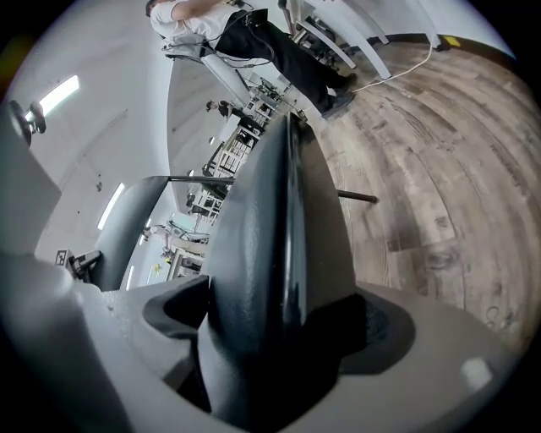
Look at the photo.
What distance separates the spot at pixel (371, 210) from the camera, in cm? 38.7
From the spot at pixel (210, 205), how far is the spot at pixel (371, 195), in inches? 131.0
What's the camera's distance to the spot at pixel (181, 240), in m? 2.014
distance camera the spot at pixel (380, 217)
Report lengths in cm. 34.9
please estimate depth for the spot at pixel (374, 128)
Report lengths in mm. 450
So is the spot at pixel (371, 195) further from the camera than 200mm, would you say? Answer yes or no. yes
